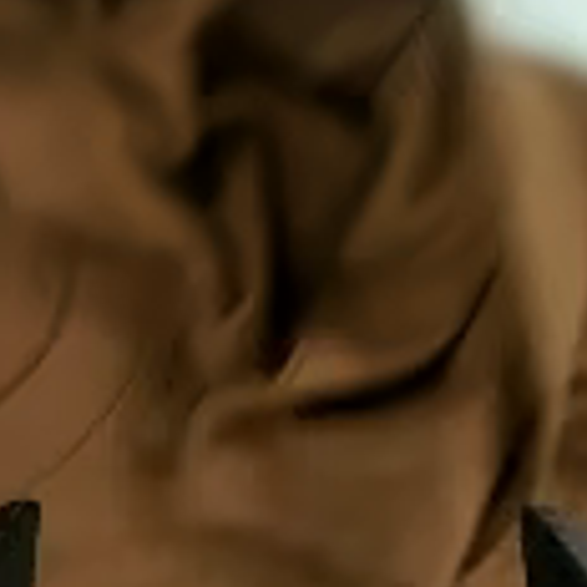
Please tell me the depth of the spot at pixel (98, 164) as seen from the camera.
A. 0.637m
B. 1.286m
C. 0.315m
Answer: C
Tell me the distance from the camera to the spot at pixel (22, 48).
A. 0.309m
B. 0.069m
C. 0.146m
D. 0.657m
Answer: A
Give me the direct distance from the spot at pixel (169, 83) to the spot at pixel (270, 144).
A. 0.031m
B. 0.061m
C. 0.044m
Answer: A
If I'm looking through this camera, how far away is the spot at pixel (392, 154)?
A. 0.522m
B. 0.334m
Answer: B
